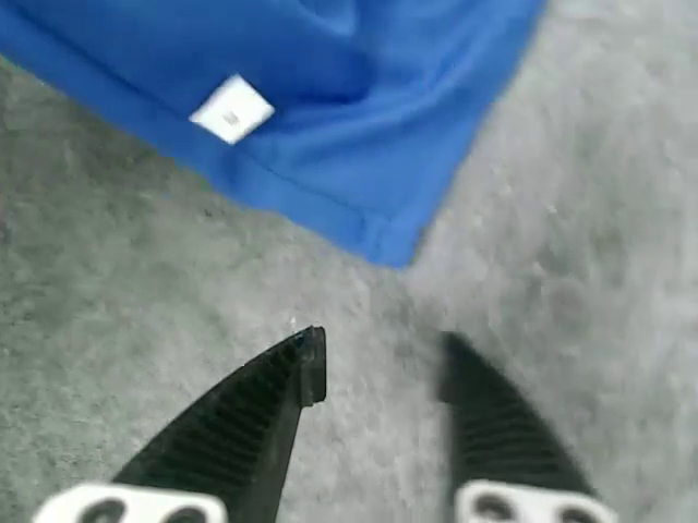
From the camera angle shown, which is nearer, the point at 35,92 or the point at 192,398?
the point at 35,92

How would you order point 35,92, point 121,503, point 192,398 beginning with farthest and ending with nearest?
point 192,398 → point 35,92 → point 121,503

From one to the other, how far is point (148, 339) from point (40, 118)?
0.255 ft

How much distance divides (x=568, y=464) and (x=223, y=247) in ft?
0.40

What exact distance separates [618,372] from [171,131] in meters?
0.19

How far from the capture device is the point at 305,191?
164 millimetres

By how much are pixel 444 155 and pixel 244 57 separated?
0.07 metres

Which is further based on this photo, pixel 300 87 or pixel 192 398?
pixel 192 398

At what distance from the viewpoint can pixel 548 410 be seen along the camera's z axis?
19.7 centimetres

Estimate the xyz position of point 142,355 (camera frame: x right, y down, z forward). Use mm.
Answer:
(-76, 33, 173)

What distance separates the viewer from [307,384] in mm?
116

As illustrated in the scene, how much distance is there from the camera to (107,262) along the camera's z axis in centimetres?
16.3

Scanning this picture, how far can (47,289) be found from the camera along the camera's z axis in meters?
0.16

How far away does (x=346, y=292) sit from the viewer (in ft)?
0.57

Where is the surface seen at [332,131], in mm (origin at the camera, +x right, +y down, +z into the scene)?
(-9, -43, 160)

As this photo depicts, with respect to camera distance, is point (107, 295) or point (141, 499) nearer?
point (141, 499)

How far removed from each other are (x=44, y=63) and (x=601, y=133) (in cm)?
17.7

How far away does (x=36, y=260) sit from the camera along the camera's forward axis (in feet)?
0.53

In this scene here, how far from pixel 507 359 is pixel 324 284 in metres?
0.08

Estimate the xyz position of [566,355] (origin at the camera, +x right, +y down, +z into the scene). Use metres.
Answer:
(0.080, 0.036, 0.191)

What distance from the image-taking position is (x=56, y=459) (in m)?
0.18

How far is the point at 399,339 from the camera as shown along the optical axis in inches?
7.16

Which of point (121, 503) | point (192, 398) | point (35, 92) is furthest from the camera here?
point (192, 398)
